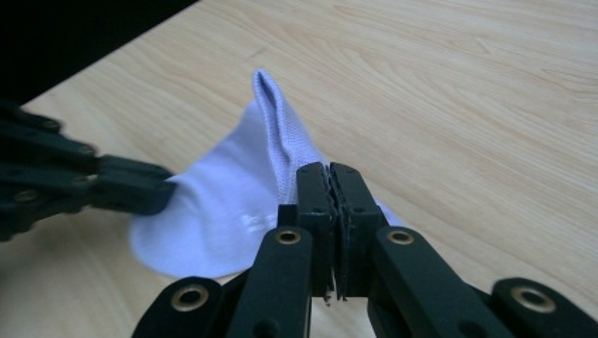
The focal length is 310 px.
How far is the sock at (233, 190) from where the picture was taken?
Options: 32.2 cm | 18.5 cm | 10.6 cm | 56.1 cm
18.5 cm

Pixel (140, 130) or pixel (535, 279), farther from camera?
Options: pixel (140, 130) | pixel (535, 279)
pixel (140, 130)

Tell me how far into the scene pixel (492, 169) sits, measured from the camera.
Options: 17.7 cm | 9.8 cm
17.7 cm

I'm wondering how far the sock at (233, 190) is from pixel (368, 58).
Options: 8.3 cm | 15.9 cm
15.9 cm

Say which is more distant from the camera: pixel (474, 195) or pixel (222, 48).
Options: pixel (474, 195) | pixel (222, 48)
pixel (222, 48)

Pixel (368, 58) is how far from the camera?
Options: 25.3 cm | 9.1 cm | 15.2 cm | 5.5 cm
25.3 cm

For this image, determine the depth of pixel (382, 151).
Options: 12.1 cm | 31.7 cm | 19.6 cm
19.6 cm

